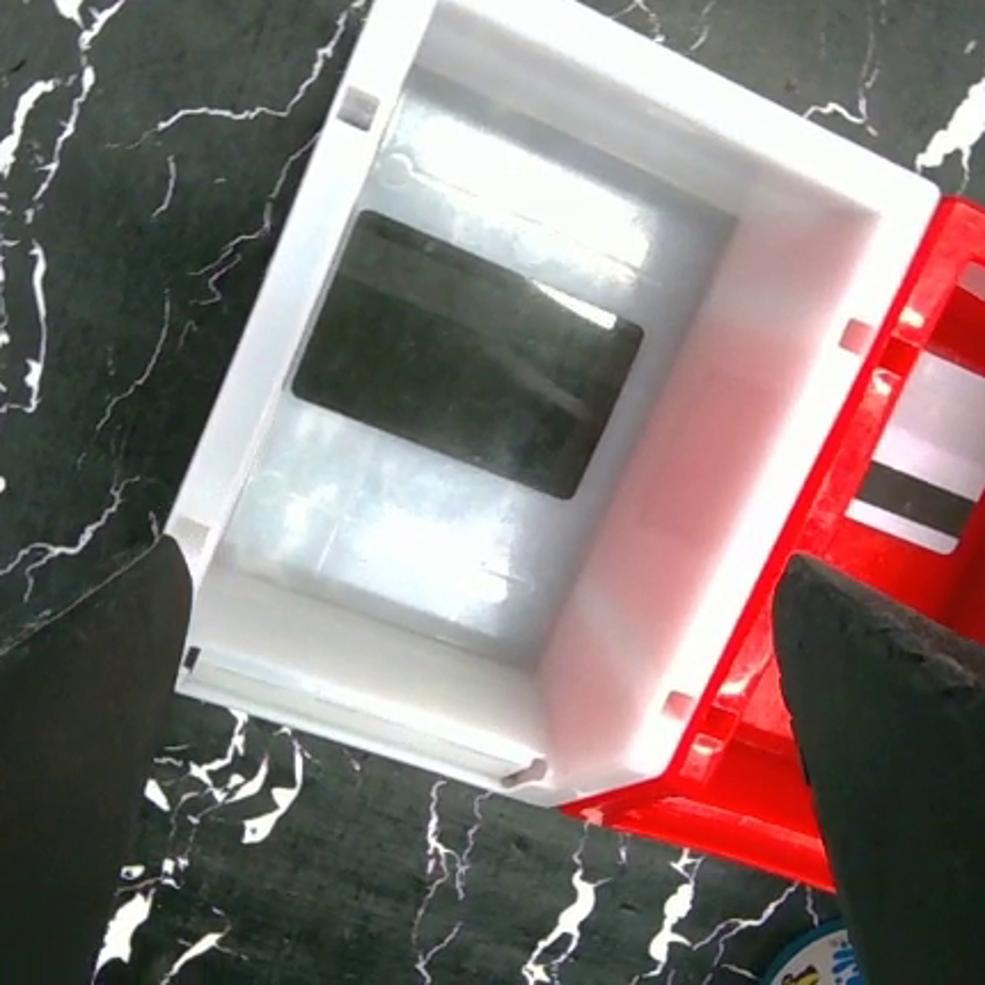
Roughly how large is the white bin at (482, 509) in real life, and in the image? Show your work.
Physical span: about 17.7 cm
Opposite edges: (369, 750), (674, 56)
Span in pixels = sqrt((674 - 369)^2 + (750 - 56)^2) = 758 px
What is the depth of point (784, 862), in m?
0.277
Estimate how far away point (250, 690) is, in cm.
23.9
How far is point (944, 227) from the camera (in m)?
0.203
